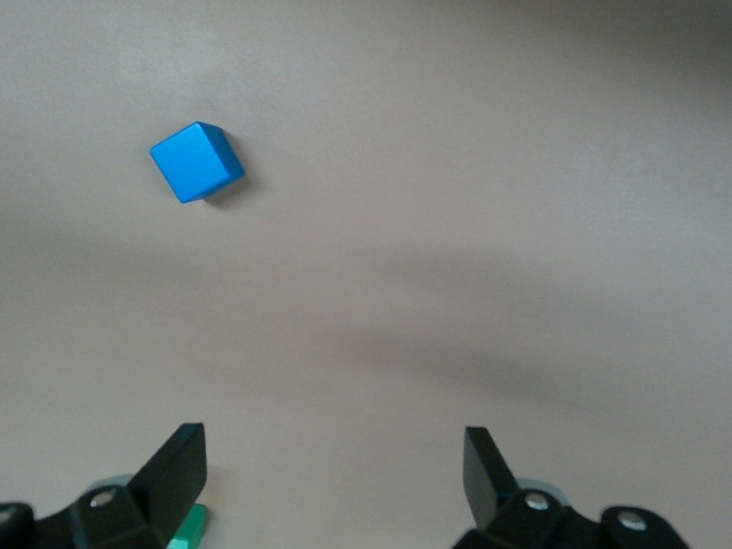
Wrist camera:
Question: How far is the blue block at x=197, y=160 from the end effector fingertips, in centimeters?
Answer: Something like 28.0 centimeters.

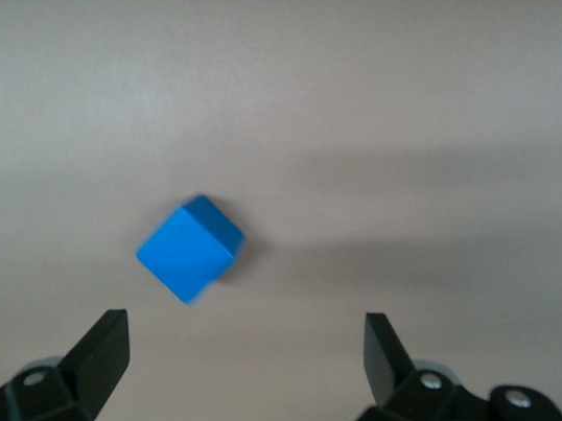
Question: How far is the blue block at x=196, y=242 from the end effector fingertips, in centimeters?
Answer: Something like 11.0 centimeters.

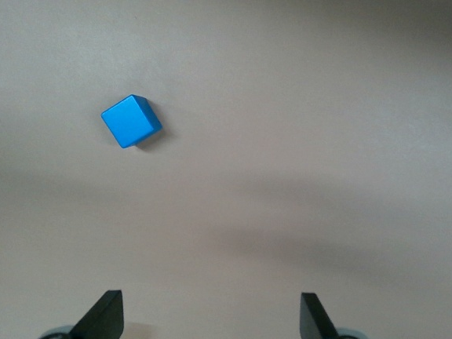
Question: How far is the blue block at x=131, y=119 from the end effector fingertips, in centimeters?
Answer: Something like 28.2 centimeters.

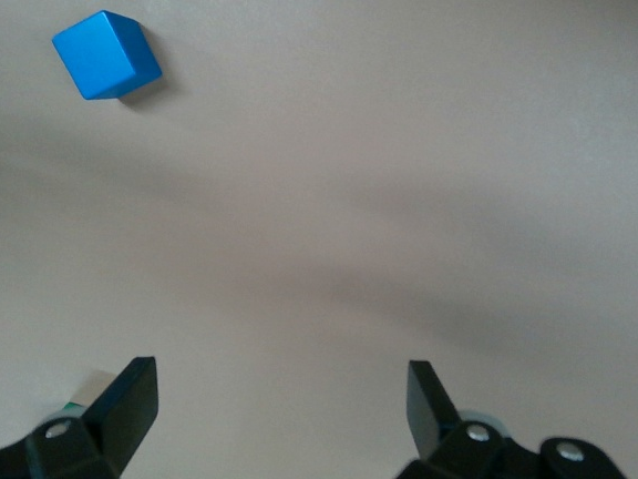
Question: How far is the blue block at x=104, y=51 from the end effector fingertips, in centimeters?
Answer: Something like 27.9 centimeters.

